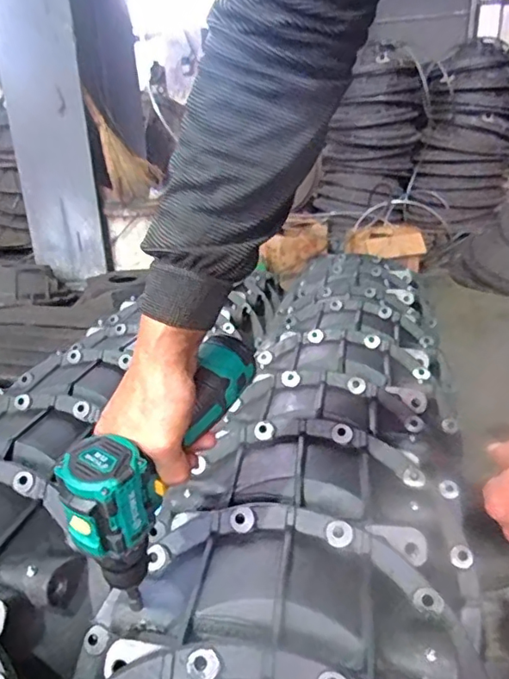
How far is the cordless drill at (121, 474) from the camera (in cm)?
46.3
